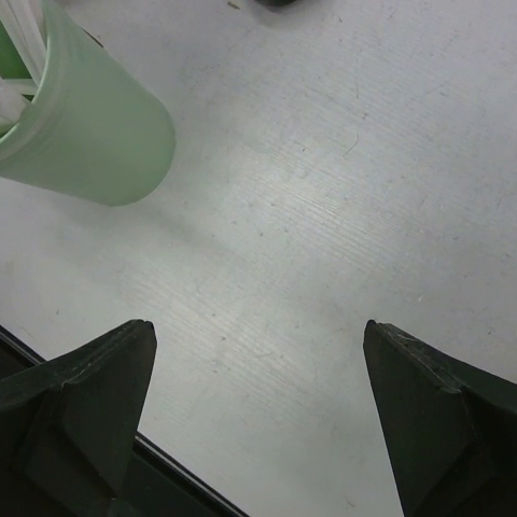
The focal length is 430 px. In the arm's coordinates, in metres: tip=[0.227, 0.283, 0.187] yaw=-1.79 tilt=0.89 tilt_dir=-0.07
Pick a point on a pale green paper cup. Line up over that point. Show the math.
Pale green paper cup: at (94, 137)
Spot straight below the gripper: (299, 284)
Error right in the image: about -0.117 m
Error up in the image: about 0.094 m
Image right, in the arm's axes = (cos(yaw), sin(yaw)) = (cos(-1.79), sin(-1.79)) = (-0.217, -0.976)
Image up, in the arm's axes = (-sin(yaw), cos(yaw)) = (0.976, -0.217)
Move = error right * image right + error up * image up = -0.117 * (-0.217, -0.976) + 0.094 * (0.976, -0.217) = (0.117, 0.094) m
New position = tip + move = (0.227, 0.283) + (0.117, 0.094) = (0.344, 0.377) m
Length of the move = sqrt(0.117^2 + 0.094^2) = 0.150 m
Lined up before moving (within 0.02 m)? 0.150 >= 0.02, so no
